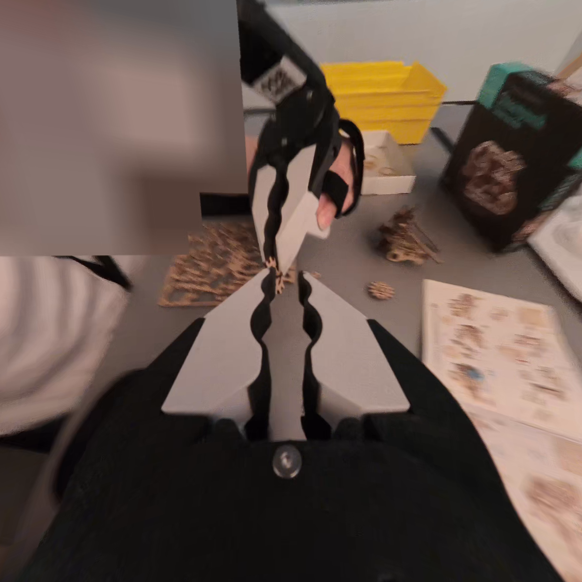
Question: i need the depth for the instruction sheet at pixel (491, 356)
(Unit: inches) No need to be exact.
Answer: Approximately 10 in.

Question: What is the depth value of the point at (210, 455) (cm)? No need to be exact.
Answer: Its depth is about 5 cm.

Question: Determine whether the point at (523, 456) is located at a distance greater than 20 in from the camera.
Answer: no

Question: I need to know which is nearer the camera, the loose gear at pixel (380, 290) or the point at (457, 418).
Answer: I'd say the point at (457, 418).

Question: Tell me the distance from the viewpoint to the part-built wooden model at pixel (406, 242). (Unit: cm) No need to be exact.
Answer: Approximately 33 cm.

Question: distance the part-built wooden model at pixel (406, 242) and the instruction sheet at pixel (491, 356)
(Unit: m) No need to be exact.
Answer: ~0.16 m

